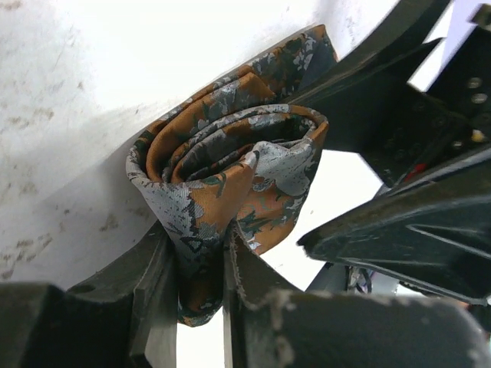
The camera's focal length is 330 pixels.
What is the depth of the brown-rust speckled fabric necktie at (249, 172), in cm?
16.0
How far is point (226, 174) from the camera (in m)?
0.110
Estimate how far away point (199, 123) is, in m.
0.149
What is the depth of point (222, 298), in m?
0.131
